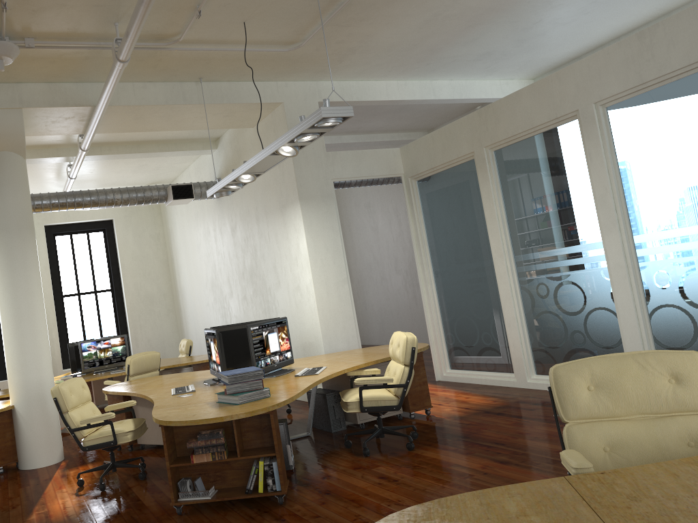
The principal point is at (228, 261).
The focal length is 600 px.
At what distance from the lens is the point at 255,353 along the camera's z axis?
5895 millimetres

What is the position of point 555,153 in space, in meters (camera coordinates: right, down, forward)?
(3.55, -1.17, 6.56)

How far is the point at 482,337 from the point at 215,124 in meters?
4.69

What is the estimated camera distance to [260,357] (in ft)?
19.5

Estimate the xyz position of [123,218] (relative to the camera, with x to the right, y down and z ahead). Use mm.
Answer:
(-2496, -1027, 14342)

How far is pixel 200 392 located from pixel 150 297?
29.0 feet

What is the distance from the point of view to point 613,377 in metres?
2.67

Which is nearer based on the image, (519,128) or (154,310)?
(519,128)

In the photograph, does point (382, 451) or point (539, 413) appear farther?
point (539, 413)

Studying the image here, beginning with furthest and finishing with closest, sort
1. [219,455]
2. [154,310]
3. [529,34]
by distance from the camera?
1. [154,310]
2. [529,34]
3. [219,455]

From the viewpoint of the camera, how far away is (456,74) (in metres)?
9.13

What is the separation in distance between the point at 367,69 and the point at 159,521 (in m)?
6.47

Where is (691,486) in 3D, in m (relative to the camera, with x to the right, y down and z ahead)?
(1.41, 0.69, 1.84)

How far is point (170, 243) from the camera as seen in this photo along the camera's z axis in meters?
14.2

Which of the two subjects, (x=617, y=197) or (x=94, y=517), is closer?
(x=94, y=517)

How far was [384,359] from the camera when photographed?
613 cm

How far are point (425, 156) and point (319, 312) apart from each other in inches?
103

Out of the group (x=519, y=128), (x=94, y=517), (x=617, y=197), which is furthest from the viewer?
(x=519, y=128)

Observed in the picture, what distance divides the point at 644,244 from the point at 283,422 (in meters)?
3.86

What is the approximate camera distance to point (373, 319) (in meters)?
15.0

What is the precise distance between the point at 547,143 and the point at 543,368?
8.47ft

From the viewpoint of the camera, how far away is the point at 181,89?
306 inches

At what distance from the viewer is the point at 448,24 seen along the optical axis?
725 cm
